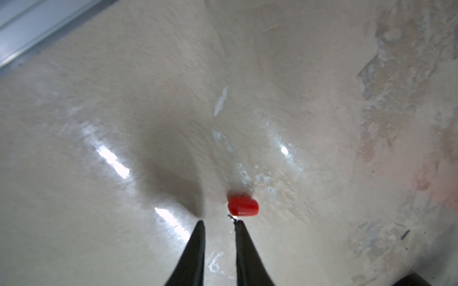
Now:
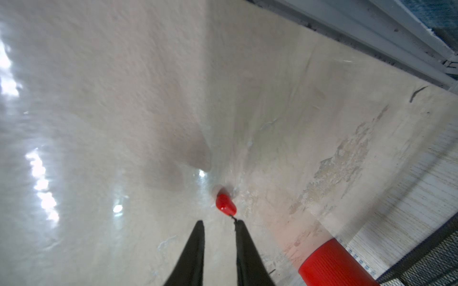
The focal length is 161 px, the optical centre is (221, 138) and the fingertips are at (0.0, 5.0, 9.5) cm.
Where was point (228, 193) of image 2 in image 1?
[241, 191]
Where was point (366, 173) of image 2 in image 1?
out of view
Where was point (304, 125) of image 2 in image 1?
[277, 59]
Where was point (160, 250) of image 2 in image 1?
[216, 271]
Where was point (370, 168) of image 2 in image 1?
out of view
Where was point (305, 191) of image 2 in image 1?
[367, 123]
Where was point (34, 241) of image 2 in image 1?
out of view
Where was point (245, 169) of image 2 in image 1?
[237, 159]
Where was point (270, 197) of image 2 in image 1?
[307, 164]
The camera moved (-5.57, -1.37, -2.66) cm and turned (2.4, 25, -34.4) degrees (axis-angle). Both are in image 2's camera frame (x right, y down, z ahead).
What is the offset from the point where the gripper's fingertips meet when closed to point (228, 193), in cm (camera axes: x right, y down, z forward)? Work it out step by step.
In image 1: (241, 191)
Lens distortion: small
Without the rotation = (241, 191) rotated by (-2.4, -25, 34.4) degrees = (133, 183)
Disparity in x = 133 - 228 = -95 px
Pixels from centre = 133 - 221 = -88 px
Depth = (focal length · move right - pixels from centre · move ahead) / disparity = (161 · (-5.57) - (-88) · (-2.66)) / (-95) = (-896.77 - 234.08) / (-95) = -1130.85 / (-95) = 11.9 cm
Right of the camera ≈ 0.5 cm
Down from the camera ≈ 3.8 cm
From the fingertips = (right, down, depth) - fingertips = (0.5, 3.8, 11.9) - (0.0, 5.0, 9.5) = (0.5, -1.2, 2.4) cm
Would closing now pinch that exact spot? no
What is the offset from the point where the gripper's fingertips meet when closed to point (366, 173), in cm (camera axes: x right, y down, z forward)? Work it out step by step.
In image 1: out of view, so can't triangulate
Estimated depth ≈ 23.1 cm
Right of the camera ≈ 21.0 cm
Down from the camera ≈ 4.6 cm
From the fingertips = (right, down, depth) - fingertips = (21.0, 4.6, 23.1) - (0.0, 5.0, 9.5) = (21.0, -0.4, 13.6) cm
Would closing now pinch that exact spot? no
